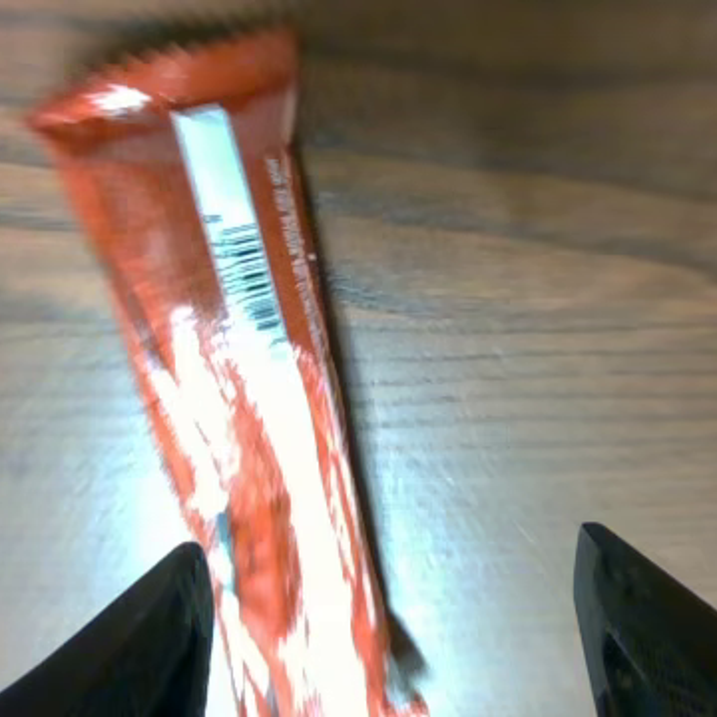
From the viewpoint of this photo, the orange snack packet located at [168, 132] is 11.9 cm away.
With the gripper as reference, the orange snack packet located at [168, 132] sits to the left.
In the gripper's camera frame, the direction toward the orange snack packet located at [168, 132] is up.
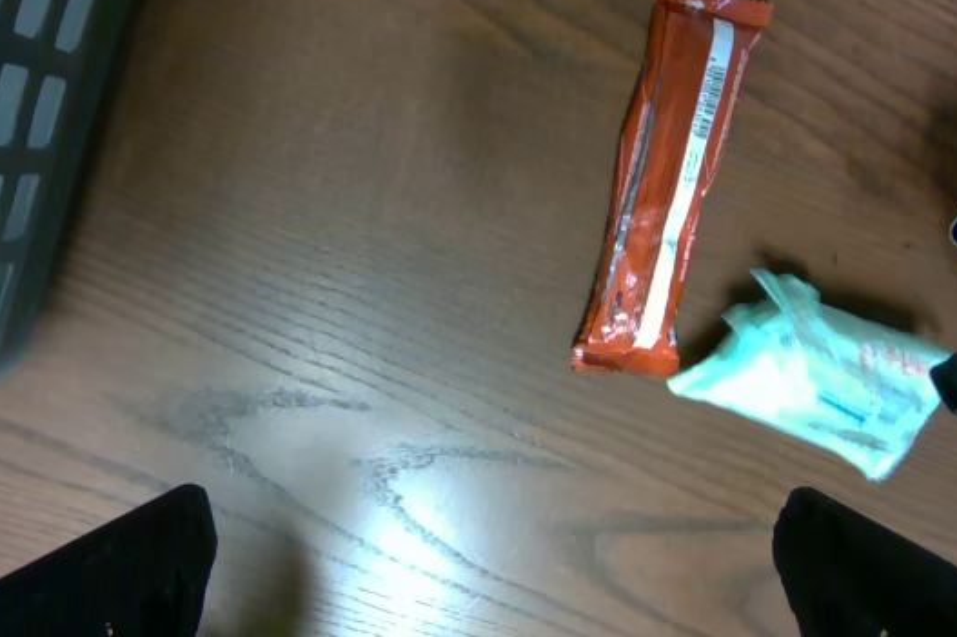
From the viewpoint of this photo, the teal packet located at [812, 371] is 27.9 cm away.
With the gripper as reference, the teal packet located at [812, 371] sits to the right.
In the gripper's camera frame, the direction toward the orange snack packet located at [709, 22] is up.
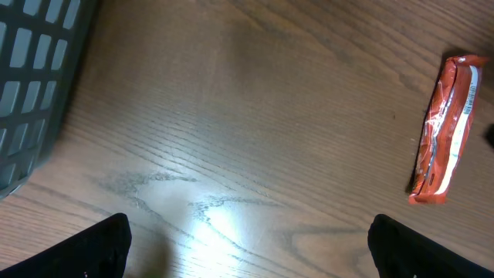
From the viewpoint of this photo, the orange snack packet located at [450, 113] is 28.4 cm away.
With the gripper as reference, the orange snack packet located at [450, 113] sits to the right.
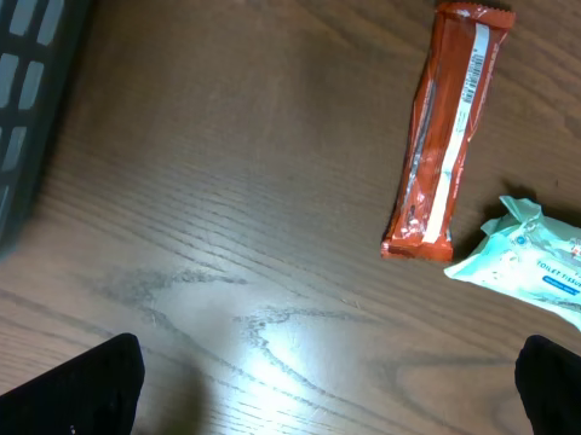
From the viewpoint of this photo, the orange snack packet located at [472, 25] is 25.3 cm away.
With the gripper as reference, the teal packet located at [545, 261] sits to the right.
